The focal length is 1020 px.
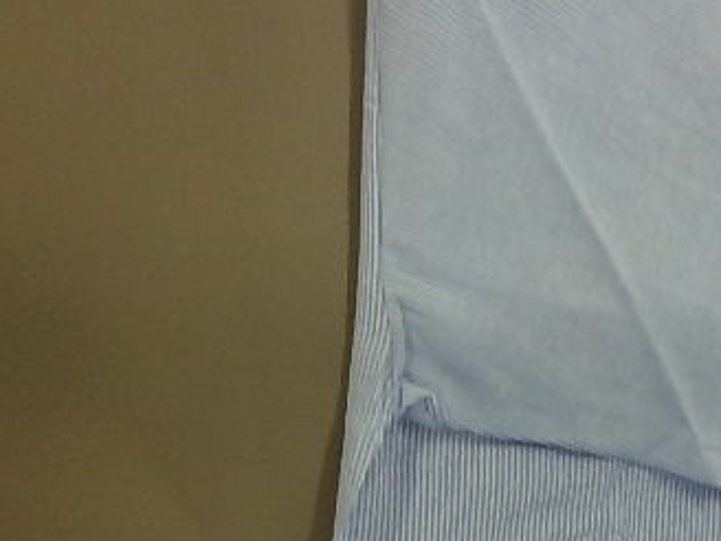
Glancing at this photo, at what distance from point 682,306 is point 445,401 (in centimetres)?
10.7

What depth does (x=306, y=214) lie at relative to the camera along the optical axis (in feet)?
1.337

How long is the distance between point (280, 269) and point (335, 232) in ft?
0.086

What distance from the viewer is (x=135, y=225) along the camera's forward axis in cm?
39.9

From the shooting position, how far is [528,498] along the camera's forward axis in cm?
39.7

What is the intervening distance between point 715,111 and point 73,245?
0.867ft

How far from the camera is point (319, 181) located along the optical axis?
0.410m

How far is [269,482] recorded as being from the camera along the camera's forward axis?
15.49 inches

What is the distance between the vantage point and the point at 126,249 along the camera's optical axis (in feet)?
1.305

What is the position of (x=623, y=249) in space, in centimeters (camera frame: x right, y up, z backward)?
(10.8, 0.9, -41.4)

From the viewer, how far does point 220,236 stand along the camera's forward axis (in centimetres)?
40.3

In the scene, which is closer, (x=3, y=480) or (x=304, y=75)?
(x=3, y=480)

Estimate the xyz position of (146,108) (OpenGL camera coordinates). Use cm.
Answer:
(-8.1, 6.1, -40.4)

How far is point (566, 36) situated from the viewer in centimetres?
42.2

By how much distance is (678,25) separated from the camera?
1.407 feet

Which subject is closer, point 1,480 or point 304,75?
point 1,480

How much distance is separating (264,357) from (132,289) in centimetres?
5.5

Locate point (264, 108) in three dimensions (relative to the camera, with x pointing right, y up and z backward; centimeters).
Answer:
(-3.7, 6.2, -41.0)

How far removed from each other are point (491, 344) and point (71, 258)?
0.162 meters

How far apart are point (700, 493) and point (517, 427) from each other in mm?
83
